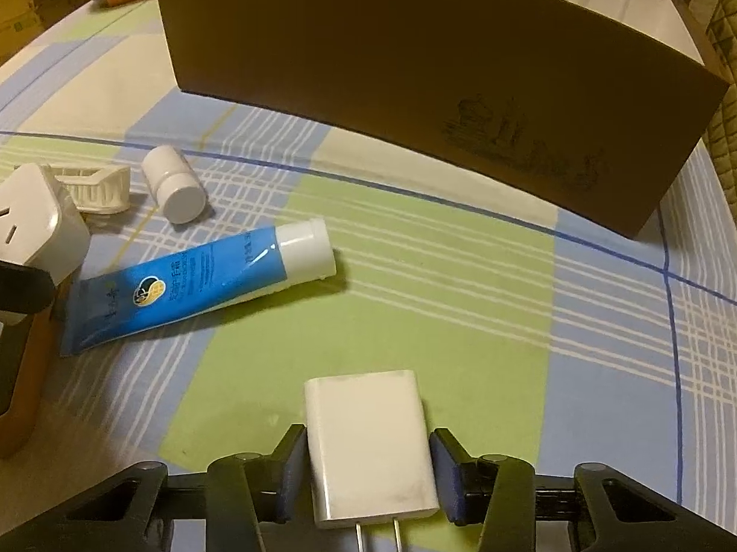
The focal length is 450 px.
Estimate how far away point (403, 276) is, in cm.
19.1
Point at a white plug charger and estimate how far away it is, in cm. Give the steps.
Pixel: (371, 449)
Endpoints: (312, 472), (431, 462)
Apparent size = sqrt((431 - 312)^2 + (472 - 462)^2) = 119 px
Real size: about 3.2 cm
Depth = focal length * real size / apparent size = 450 * 3.2 / 119 = 12.1 cm
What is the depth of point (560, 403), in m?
0.166
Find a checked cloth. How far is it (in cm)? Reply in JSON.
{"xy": [491, 287], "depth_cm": 19.3}
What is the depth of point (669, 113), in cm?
14.2
